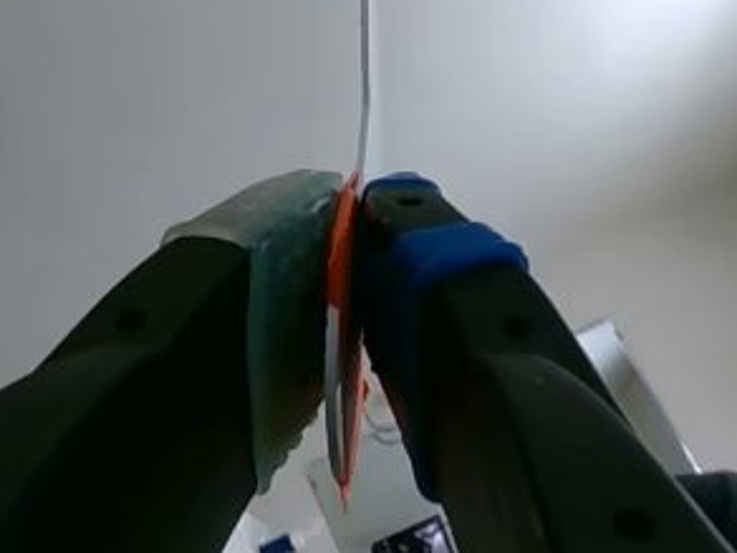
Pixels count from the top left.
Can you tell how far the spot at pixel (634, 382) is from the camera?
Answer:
In this image, the depth of the spot at pixel (634, 382) is roughly 250.5 centimetres.
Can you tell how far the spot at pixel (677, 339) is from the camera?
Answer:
In this image, the depth of the spot at pixel (677, 339) is roughly 250.4 centimetres.
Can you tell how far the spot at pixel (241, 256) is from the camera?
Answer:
In this image, the depth of the spot at pixel (241, 256) is roughly 9.9 centimetres.
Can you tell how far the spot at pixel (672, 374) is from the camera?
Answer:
In this image, the depth of the spot at pixel (672, 374) is roughly 248.3 centimetres.
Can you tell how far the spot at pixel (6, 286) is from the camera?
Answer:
In this image, the depth of the spot at pixel (6, 286) is roughly 166.4 centimetres.
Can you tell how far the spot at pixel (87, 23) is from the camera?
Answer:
In this image, the depth of the spot at pixel (87, 23) is roughly 123.7 centimetres.
